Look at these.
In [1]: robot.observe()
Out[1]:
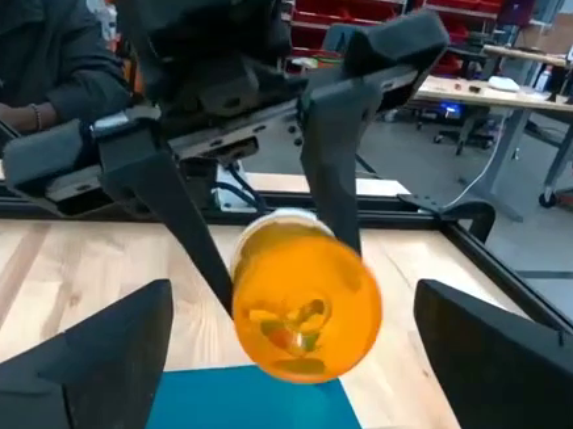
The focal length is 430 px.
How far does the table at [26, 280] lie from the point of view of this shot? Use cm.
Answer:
~40.1 centimetres
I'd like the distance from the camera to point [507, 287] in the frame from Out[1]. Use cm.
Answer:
~52.5 centimetres
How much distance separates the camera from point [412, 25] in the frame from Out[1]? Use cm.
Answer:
~17.5 centimetres
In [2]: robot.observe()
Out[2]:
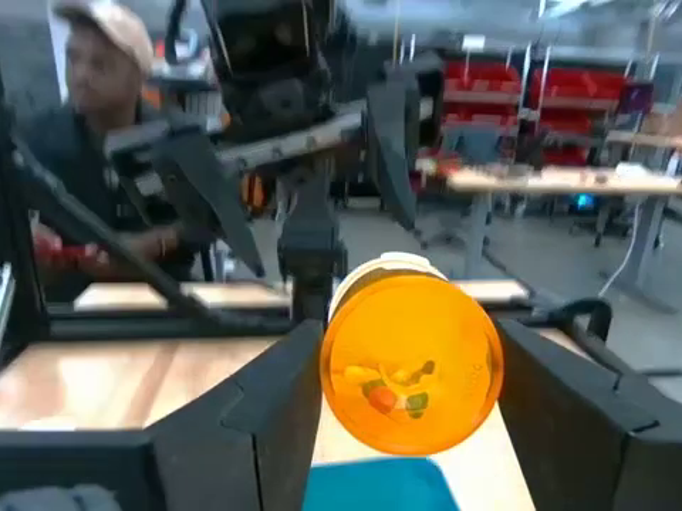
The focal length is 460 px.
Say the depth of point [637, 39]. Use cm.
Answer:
~446.0 centimetres
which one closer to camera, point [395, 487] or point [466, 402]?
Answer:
point [466, 402]
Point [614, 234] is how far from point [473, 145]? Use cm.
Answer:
~172.2 centimetres
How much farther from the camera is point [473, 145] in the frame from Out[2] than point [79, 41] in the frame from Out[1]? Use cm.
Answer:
222.6 centimetres
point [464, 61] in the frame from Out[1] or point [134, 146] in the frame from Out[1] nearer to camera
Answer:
point [134, 146] in the frame from Out[1]
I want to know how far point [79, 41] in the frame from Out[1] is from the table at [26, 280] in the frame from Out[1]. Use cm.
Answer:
~78.8 centimetres
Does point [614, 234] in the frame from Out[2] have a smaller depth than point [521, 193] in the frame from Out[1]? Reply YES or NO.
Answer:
NO
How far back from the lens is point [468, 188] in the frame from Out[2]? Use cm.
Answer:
~236.5 centimetres
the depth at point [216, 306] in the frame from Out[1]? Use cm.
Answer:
~41.6 centimetres
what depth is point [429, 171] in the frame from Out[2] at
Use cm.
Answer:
~277.5 centimetres
